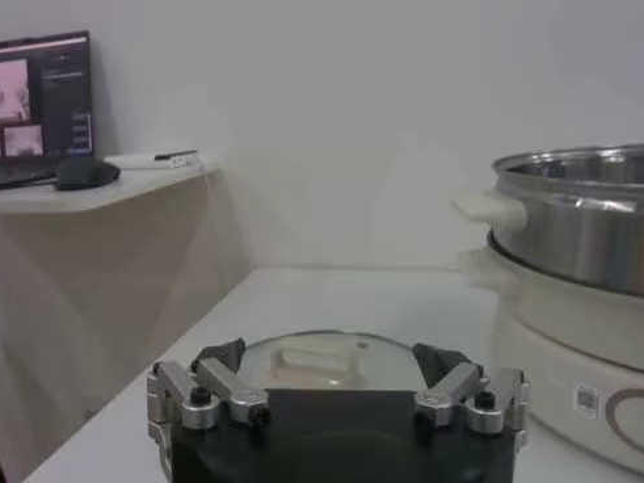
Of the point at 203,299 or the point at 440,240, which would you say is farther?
the point at 203,299

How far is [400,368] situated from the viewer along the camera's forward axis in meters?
0.486

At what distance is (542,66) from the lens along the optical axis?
649mm

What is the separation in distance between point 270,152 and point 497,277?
1.699ft

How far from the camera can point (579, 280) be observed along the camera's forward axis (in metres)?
0.319

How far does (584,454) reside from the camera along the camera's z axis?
0.358m

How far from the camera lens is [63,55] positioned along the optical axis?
83.1 centimetres

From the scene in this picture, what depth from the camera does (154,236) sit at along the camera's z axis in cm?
90.3

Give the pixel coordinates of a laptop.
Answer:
(17, 97)

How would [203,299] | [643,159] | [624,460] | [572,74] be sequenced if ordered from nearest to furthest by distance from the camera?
[624,460] < [643,159] < [572,74] < [203,299]

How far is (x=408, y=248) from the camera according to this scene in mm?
774

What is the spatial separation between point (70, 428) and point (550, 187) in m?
1.294

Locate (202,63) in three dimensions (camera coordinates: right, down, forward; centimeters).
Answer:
(-21.9, -32.5, 78.4)

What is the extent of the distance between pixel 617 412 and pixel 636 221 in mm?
147

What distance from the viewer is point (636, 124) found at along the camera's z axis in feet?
2.082

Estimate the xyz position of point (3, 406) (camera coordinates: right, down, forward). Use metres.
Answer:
(-0.758, 0.391, 1.000)

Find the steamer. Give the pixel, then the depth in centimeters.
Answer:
(627, 223), 28.8 centimeters

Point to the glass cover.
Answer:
[319,361]

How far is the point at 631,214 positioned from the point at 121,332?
3.307 feet

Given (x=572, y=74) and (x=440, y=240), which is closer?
(x=572, y=74)
